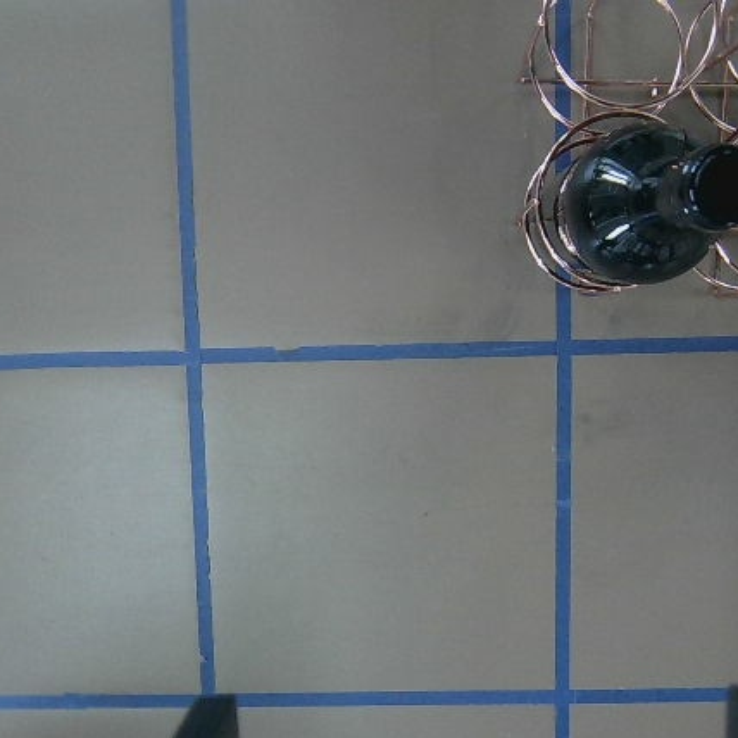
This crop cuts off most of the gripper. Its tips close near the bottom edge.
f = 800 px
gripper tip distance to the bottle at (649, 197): 23.6 centimeters
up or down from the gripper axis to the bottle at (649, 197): up
